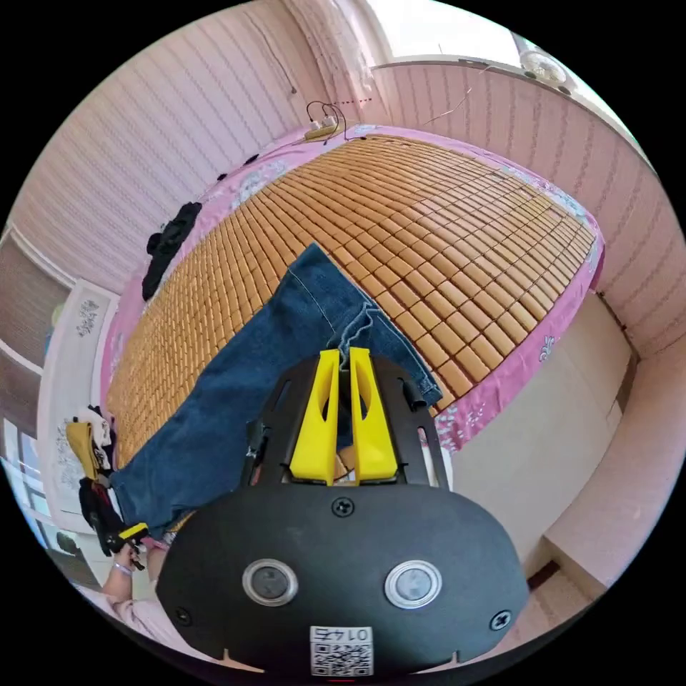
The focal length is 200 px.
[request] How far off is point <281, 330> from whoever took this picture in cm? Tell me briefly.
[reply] 28.9 cm.
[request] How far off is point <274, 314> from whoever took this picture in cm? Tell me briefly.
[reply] 30.3 cm.
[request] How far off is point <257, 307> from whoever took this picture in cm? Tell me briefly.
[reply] 33.5 cm.
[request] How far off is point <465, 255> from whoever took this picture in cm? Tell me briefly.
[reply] 24.2 cm.
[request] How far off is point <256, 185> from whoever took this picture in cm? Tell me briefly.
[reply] 61.9 cm.
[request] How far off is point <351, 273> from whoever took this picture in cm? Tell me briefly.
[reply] 29.3 cm.
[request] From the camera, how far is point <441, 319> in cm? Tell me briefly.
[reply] Close to 22.7 cm.
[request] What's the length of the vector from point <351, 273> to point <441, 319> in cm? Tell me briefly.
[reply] Straight line: 15.0 cm.
